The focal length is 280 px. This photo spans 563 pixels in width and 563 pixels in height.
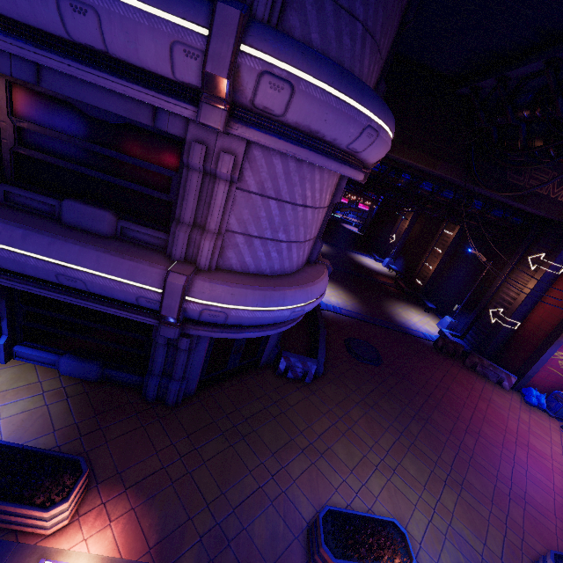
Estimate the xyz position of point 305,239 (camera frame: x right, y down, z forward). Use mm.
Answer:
(692, -1196, 8055)

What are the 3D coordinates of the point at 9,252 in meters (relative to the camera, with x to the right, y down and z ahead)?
(-5.61, -0.59, 5.80)

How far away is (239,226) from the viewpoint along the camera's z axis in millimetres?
6672

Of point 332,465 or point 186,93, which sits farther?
point 332,465

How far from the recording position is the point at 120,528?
5766 millimetres

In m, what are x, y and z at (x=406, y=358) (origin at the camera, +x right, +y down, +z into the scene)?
(6.99, 4.29, 15.70)

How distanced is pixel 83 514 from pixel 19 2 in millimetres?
9133

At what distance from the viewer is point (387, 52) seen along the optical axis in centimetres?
710

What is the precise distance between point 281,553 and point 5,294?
30.3 ft

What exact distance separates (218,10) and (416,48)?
395 inches

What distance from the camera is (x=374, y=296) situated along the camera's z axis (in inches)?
899

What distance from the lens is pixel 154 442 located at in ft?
24.4

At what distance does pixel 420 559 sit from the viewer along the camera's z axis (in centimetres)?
705

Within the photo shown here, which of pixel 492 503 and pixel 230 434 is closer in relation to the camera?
pixel 230 434

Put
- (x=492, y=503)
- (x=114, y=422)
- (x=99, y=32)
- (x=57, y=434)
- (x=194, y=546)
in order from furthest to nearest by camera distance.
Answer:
(x=492, y=503) > (x=114, y=422) > (x=57, y=434) > (x=194, y=546) > (x=99, y=32)

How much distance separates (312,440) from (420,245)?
2627 centimetres

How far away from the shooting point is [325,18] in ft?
17.2

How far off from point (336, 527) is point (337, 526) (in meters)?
0.03

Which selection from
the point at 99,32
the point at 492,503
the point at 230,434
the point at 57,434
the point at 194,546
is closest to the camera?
the point at 99,32

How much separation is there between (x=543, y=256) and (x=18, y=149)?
23.0 meters

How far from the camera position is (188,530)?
6.08 metres

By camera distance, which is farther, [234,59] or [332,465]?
[332,465]

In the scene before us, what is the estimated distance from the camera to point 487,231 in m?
19.1
